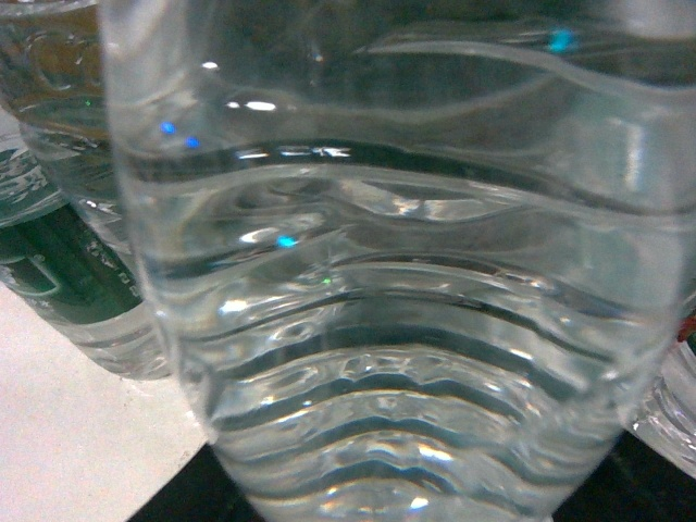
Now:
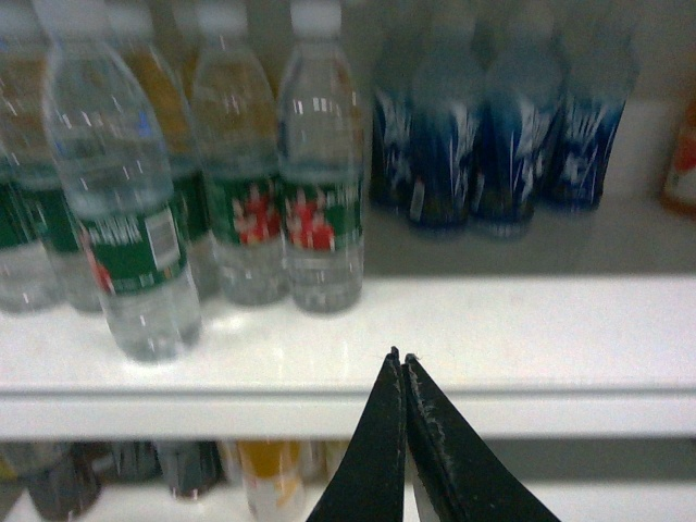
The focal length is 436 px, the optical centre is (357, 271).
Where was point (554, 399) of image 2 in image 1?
out of view
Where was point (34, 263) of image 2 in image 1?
[157, 329]
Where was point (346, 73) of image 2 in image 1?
out of view
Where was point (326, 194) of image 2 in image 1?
out of view
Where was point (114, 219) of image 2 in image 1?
out of view
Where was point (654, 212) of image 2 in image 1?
out of view
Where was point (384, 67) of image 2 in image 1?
out of view
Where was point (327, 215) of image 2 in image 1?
out of view
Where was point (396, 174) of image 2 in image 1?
out of view
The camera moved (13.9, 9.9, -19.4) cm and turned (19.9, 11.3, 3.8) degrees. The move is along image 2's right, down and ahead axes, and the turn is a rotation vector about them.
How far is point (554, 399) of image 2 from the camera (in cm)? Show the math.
Match in image 1: out of view, so can't triangulate
Estimated depth ≈ 29.1 cm
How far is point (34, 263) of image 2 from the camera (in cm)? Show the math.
Match in image 1: (157, 329)
Lens distortion: small
With the camera's turn undone = (157, 329) rotated by (-19.9, -11.3, -3.8) degrees = (14, 540)
Parallax in y = 540 - 263 = 277 px
Pixels from centre = 540 - 271 = 269 px
Depth = (focal length × move down - pixels from centre × move ahead) / parallax = (436 × 9.9 - 269 × (-19.4)) / 277 = (4316.4 - (-5218.6)) / 277 = 9535 / 277 = 34.4 cm
